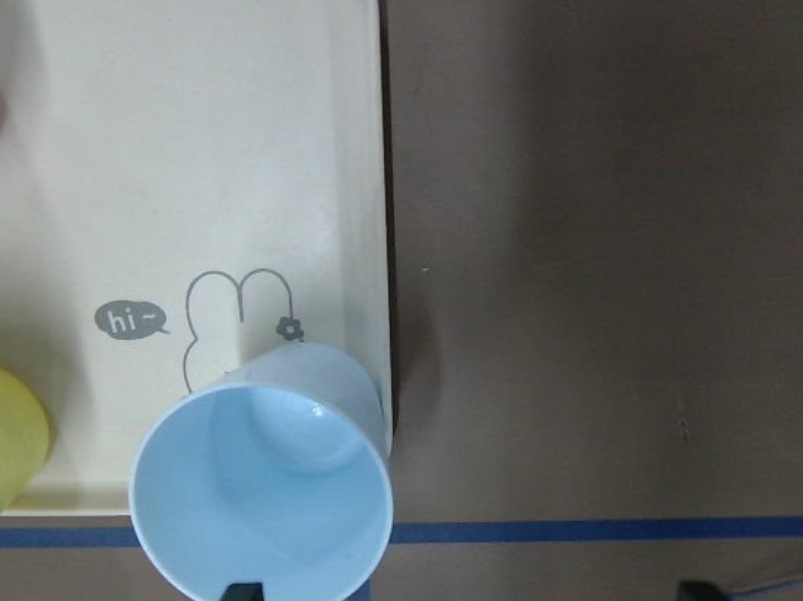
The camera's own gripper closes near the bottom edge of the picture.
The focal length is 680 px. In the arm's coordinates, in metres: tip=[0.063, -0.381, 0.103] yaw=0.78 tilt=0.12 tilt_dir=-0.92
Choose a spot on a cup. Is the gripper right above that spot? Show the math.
Cup: at (260, 485)
Going straight down, the gripper lands at: (460, 424)
Gap right in the image ≈ -0.076 m
Gap up in the image ≈ -0.013 m
Image right, in the arm's axes = (cos(yaw), sin(yaw)) = (cos(0.78), sin(0.78)) = (0.711, 0.703)
Image up, in the arm's axes = (-sin(yaw), cos(yaw)) = (-0.703, 0.711)
Move = gap right * image right + gap up * image up = -0.076 * (0.711, 0.703) + (-0.013) * (-0.703, 0.711) = (-0.045, -0.063) m
Goal = tip + move = (0.063, -0.381) + (-0.045, -0.063) = (0.018, -0.444) m
Distance to move = sqrt((-0.045)^2 + (-0.063)^2) = 0.077 m
Lined up (within 0.02 m)? 0.077 >= 0.02, so no
